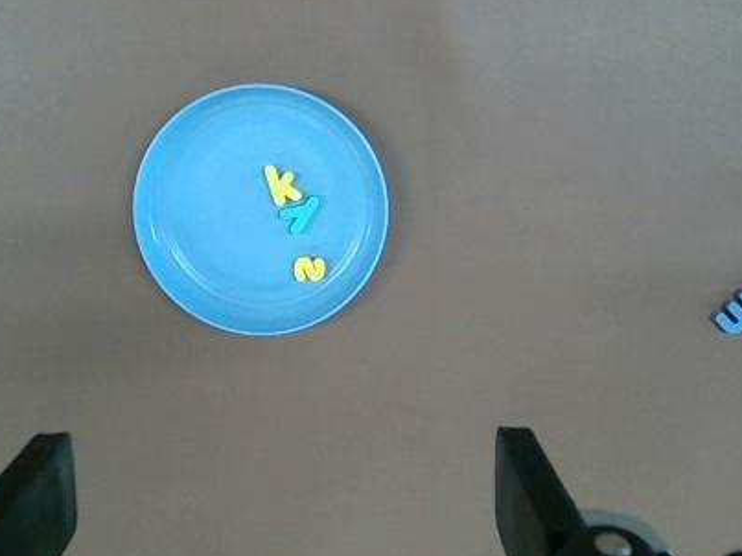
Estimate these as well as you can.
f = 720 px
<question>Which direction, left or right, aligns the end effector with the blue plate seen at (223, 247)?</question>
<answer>Left</answer>
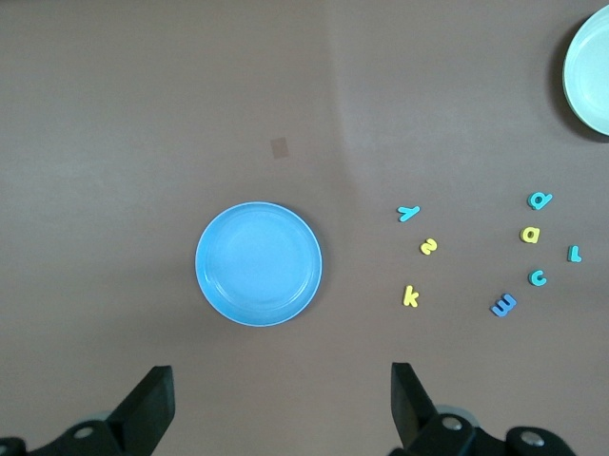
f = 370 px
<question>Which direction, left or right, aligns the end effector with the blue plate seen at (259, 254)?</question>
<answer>Left</answer>
